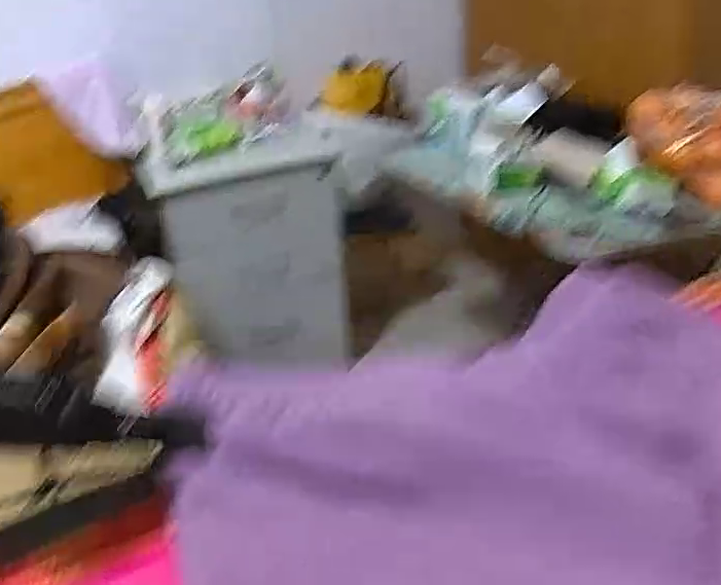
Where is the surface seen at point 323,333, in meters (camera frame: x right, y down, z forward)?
(-0.088, 0.098, 1.513)

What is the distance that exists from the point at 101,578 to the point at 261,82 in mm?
1556

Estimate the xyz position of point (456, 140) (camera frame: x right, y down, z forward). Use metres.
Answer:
(0.173, -0.291, 1.151)

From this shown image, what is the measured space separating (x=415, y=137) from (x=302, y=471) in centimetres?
126.4

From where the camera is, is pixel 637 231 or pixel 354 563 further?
pixel 637 231

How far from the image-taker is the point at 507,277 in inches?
81.17

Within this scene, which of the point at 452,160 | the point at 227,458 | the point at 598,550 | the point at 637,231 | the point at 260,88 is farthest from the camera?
the point at 260,88

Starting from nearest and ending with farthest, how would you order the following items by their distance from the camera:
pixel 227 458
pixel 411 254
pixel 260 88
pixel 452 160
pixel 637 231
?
pixel 227 458 → pixel 637 231 → pixel 452 160 → pixel 260 88 → pixel 411 254

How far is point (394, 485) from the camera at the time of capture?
240 mm

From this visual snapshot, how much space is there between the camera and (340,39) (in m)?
1.737

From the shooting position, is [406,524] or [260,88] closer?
[406,524]

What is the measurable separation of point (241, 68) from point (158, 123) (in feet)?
1.213

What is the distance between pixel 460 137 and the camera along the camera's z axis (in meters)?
1.141

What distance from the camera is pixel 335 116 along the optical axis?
62.20 inches

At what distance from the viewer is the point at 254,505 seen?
24.0 cm

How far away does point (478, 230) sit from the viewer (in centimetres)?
216.0

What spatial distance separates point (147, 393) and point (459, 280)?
1.380 m

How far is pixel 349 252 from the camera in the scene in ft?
5.640

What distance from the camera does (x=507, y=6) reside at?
1638mm

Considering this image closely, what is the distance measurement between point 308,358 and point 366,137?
1.832 feet

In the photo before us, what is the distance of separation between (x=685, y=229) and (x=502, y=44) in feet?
3.320

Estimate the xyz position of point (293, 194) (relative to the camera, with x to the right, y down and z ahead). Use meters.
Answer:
(-0.140, -0.214, 1.345)

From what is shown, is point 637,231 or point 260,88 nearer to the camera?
point 637,231
